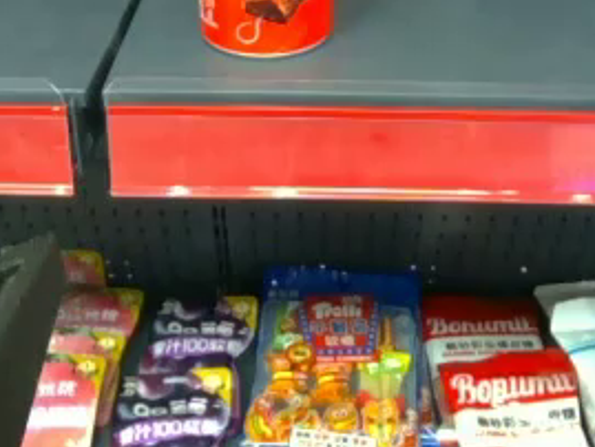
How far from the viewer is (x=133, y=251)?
0.767 meters

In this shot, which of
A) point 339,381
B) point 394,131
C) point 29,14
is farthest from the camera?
point 339,381

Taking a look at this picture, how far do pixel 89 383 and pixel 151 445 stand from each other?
8.3 cm

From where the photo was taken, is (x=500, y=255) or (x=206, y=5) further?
(x=500, y=255)

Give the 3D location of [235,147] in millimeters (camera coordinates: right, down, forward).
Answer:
(-27, -32, 321)

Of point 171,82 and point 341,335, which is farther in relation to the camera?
point 341,335

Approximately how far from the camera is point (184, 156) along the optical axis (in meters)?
0.324

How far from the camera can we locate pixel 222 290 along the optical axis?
778mm

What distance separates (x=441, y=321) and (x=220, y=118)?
474 mm

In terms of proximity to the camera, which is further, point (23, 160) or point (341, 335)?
point (341, 335)

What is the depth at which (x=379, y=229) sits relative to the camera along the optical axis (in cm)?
73.6

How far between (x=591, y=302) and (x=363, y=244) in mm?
228

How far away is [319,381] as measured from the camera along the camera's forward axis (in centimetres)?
65.7

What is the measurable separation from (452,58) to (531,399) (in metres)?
0.388

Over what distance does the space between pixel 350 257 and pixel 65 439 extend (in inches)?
12.98

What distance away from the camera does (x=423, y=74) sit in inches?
13.24

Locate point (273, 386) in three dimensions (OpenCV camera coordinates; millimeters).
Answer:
(-22, 149, 651)

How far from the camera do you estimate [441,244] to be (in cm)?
74.8

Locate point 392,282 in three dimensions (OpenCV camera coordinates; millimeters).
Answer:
(98, 62, 748)

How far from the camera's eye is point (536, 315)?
2.391 feet

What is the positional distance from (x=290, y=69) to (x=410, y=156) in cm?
6.9

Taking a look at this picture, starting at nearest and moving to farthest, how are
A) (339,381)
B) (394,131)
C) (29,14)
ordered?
(394,131) → (29,14) → (339,381)

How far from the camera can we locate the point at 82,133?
33.2cm
